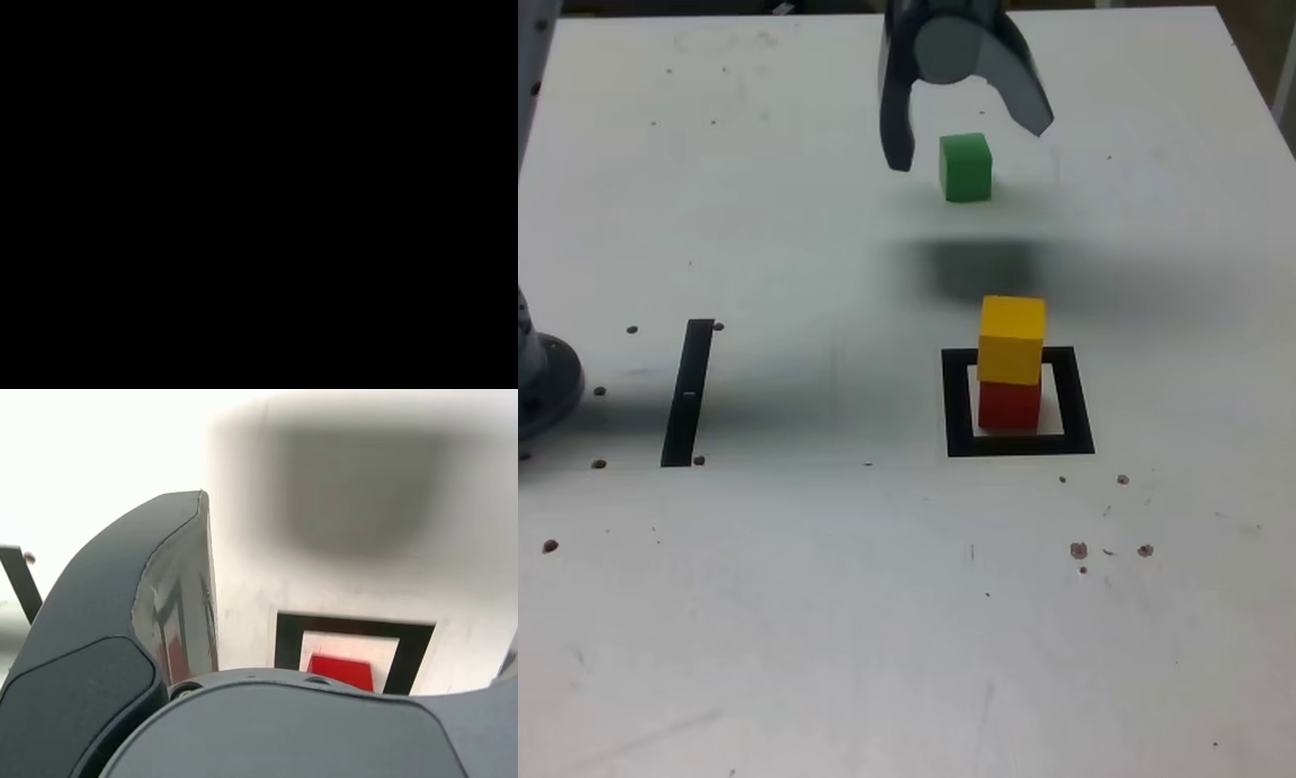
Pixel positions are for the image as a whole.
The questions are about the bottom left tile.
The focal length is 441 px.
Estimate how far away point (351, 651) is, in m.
0.30
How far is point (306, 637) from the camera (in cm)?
29.8
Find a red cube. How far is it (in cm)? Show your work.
Location: (341, 668)
Edge pixels: (311, 658), (372, 678)
Size in pixels = sqrt((372 - 311)**2 + (678 - 658)**2) = 64 px
Real size ~ 4.4 cm
Depth = focal length * real size / size in pixels = 441 * 4.4 / 64 = 30.3 cm
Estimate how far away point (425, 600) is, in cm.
26.1
